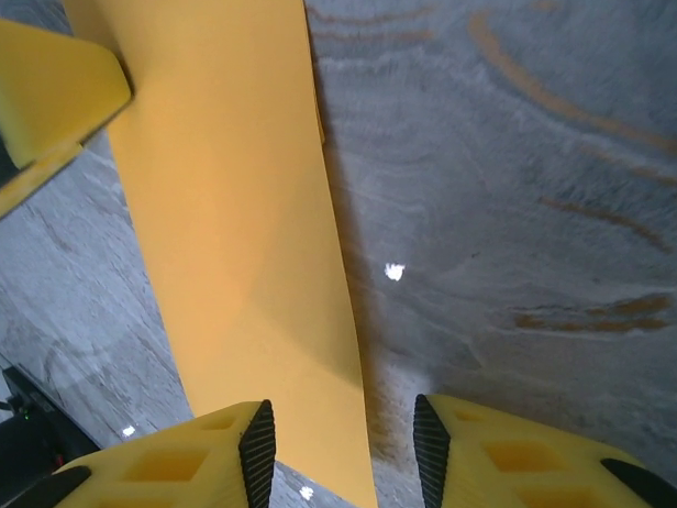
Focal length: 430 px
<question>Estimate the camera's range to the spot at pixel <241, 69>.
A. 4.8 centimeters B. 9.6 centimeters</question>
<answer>B. 9.6 centimeters</answer>
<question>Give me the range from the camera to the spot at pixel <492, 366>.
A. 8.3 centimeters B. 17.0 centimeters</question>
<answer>A. 8.3 centimeters</answer>
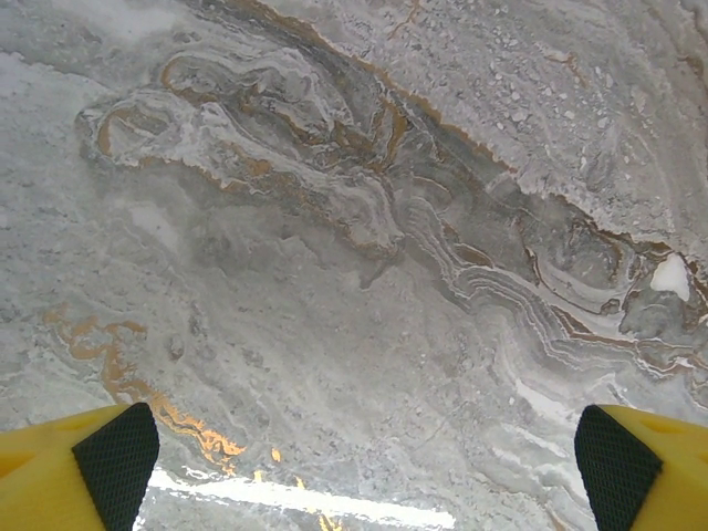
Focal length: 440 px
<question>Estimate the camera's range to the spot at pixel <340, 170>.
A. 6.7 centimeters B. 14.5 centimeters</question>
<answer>B. 14.5 centimeters</answer>
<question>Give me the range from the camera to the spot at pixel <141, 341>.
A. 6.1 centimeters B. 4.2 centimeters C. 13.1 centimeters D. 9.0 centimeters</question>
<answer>C. 13.1 centimeters</answer>
